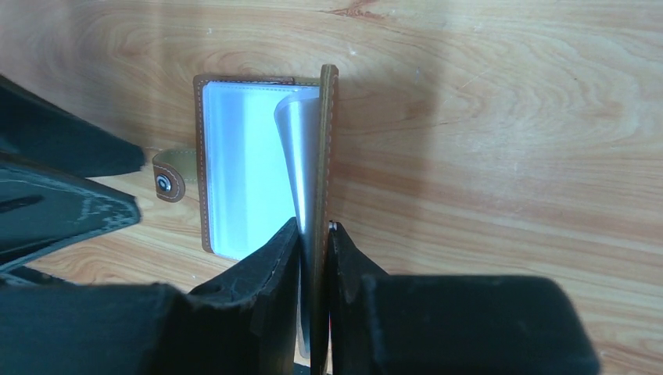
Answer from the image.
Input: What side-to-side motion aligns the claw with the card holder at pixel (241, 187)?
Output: 4.0 cm to the left
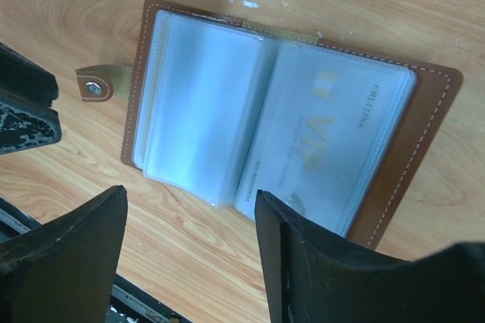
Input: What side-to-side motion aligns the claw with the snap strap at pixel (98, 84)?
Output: 5.4 cm to the left
